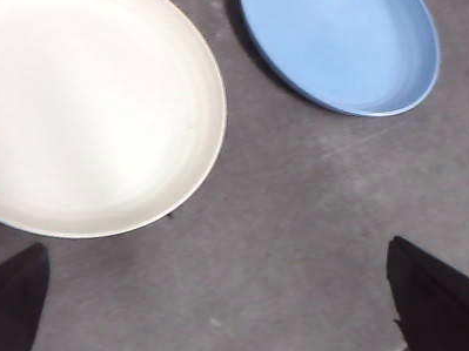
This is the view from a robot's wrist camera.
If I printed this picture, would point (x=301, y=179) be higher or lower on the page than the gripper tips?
higher

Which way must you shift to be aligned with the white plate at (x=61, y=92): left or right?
left

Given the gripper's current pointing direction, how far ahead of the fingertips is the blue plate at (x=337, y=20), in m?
roughly 0.388m

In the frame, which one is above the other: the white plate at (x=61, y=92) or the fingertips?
the white plate at (x=61, y=92)

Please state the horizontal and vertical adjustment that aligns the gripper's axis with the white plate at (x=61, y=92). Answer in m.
0.109m to the left, then 0.033m down

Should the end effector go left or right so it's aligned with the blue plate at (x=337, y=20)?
right

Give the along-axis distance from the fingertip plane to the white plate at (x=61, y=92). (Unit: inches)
roughly 9.5in

